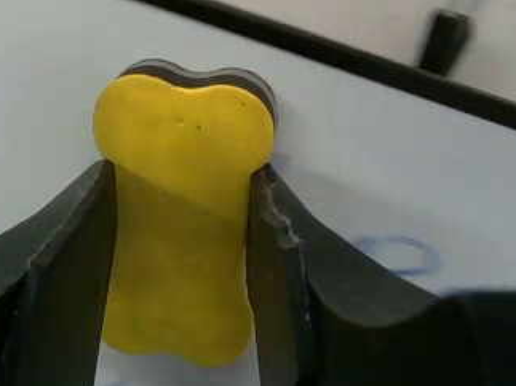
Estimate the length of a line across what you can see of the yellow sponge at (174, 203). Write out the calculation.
Real span ≈ 6.9 cm
Endpoints: (159, 351), (189, 71)
Span in pixels = √((189 − 159)² + (351 − 71)²) = 282 px
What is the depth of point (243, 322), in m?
0.148
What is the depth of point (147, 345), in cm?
15.3
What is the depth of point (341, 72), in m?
0.142
